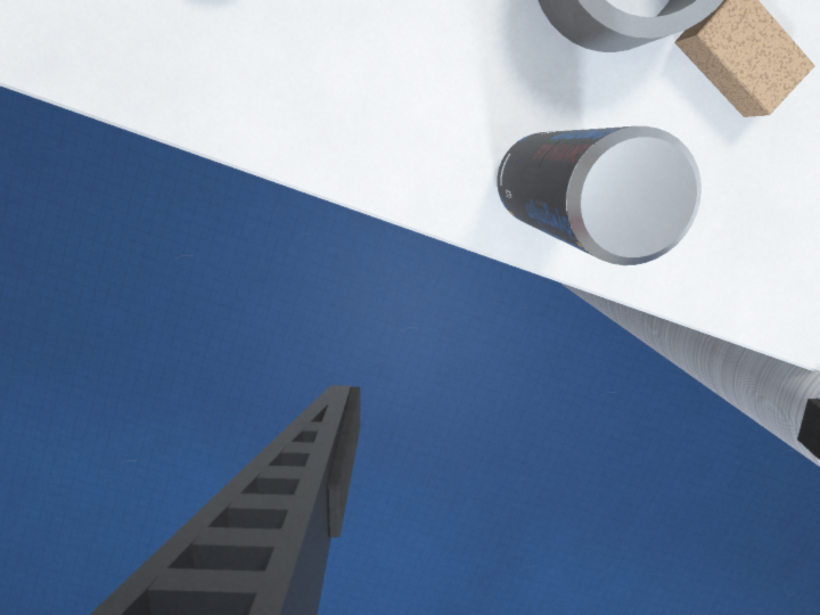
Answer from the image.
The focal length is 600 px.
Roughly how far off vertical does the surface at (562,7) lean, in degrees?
0

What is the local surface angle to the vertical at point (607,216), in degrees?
90

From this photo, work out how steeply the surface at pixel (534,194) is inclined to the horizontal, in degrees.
90

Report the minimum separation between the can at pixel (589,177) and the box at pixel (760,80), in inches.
3.1

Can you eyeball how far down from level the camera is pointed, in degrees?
74

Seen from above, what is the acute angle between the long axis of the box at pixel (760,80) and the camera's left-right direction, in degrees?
40

